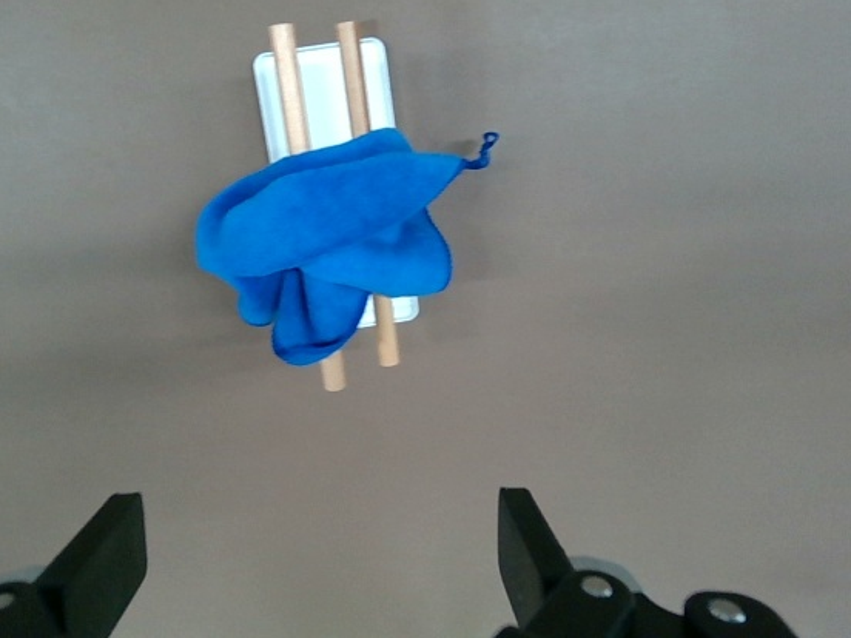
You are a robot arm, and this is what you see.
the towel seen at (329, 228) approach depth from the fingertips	0.212 meters.
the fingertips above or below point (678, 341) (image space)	Below.
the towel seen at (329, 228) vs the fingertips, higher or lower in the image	Higher.
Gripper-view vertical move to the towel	Up.
